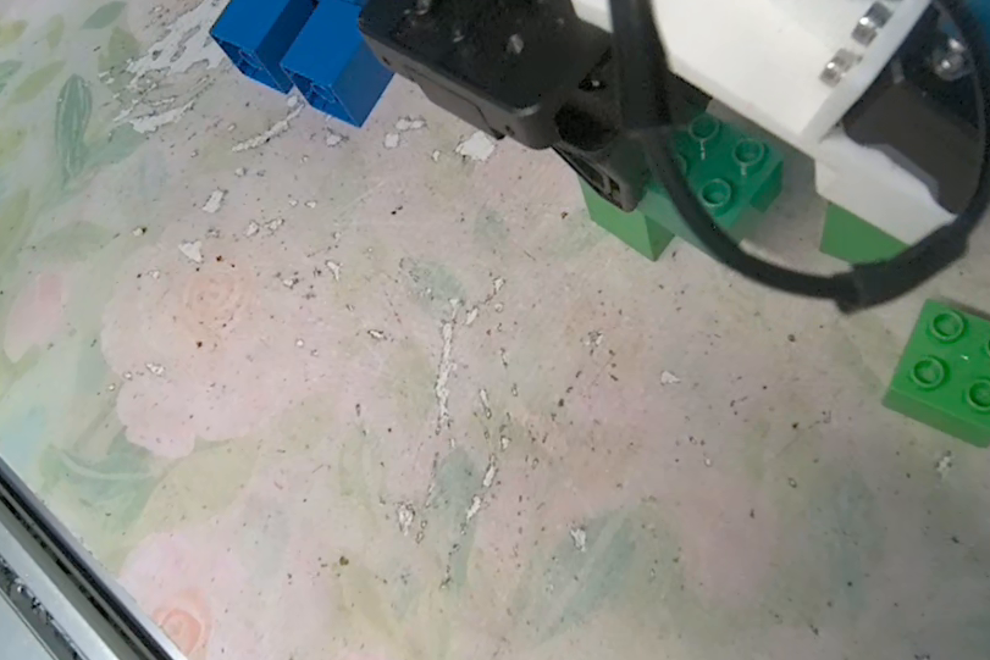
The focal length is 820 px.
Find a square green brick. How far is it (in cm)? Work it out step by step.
Position in the image: (952, 384)
Edges: (937, 428), (983, 318)
Size in pixels = sqrt((983 - 937)**2 + (428 - 318)**2) = 119 px
Actual size ~ 3.5 cm
Distance from the camera = focal length * actual size / size in pixels = 820 * 3.5 / 119 = 24.1 cm
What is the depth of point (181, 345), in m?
0.37
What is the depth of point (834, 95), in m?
0.15
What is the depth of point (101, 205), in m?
0.41
